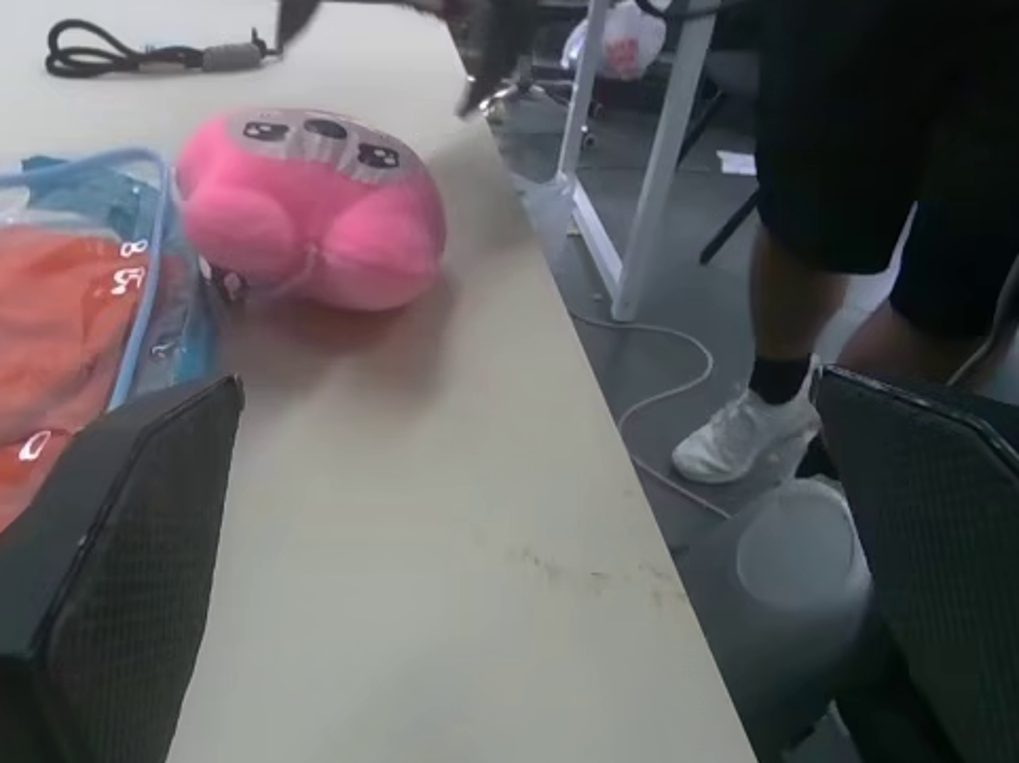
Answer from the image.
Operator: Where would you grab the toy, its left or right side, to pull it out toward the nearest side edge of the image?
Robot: left
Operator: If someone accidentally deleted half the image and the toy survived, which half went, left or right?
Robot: right
